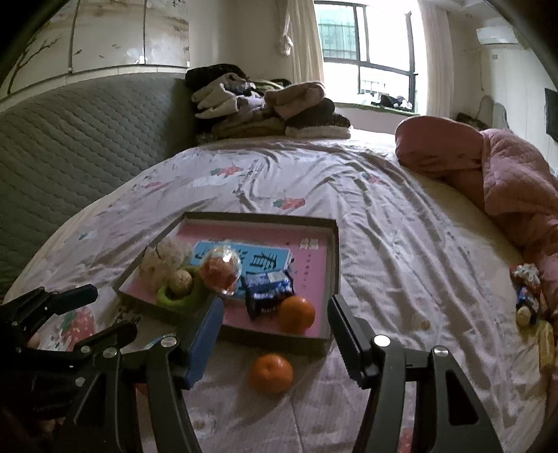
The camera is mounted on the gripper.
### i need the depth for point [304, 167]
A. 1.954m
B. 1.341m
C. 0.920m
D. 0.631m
D

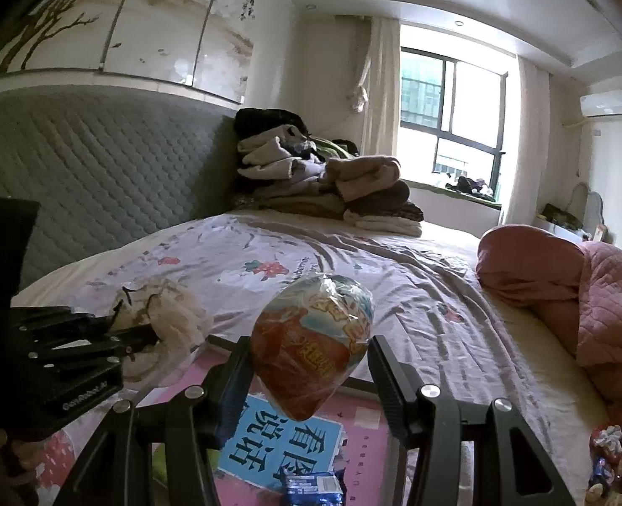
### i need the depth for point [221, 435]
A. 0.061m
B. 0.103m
A

